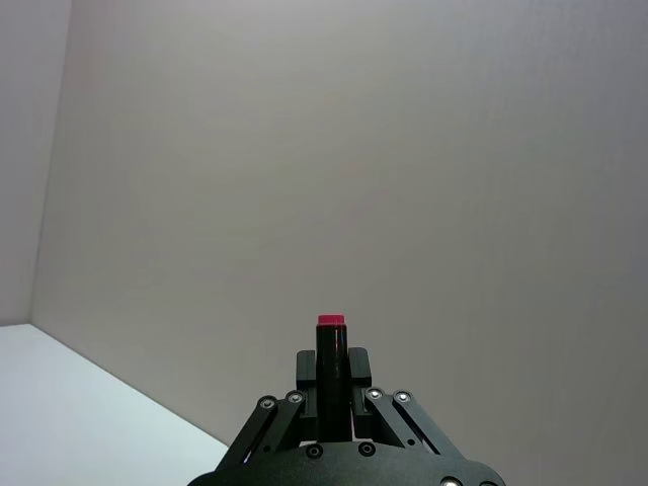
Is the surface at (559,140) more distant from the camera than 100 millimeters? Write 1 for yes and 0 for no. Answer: 1
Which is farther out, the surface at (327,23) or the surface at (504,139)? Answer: The surface at (327,23).
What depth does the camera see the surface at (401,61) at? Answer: 392 millimeters.
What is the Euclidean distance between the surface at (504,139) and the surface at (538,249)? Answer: 100 millimeters.
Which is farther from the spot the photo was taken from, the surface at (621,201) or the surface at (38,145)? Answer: The surface at (38,145).
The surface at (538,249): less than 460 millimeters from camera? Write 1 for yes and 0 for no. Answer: 1
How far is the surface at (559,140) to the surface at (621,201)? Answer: 68 millimeters.
